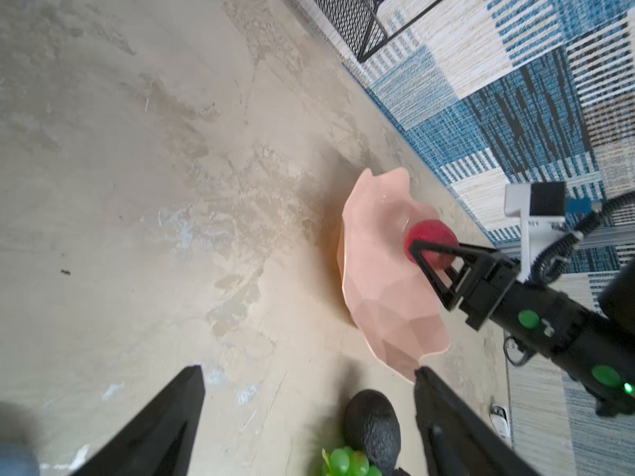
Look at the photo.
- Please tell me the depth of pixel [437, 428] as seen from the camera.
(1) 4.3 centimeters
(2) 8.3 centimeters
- 2
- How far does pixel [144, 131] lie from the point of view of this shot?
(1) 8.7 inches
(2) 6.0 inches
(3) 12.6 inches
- 1
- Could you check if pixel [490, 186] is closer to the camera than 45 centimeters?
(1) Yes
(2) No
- 2
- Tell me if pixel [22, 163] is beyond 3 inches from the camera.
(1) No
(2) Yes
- 2
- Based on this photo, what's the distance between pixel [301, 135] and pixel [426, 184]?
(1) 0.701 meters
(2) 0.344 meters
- 2
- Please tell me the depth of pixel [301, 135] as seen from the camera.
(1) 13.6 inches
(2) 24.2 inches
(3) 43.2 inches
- 1
